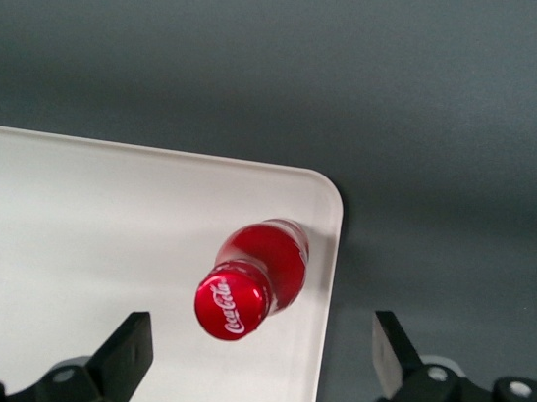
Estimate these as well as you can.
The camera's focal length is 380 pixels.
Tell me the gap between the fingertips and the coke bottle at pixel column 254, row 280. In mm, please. 20
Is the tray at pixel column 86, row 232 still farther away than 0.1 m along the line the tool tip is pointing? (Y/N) Y
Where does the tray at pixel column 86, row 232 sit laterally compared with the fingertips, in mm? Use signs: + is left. 165
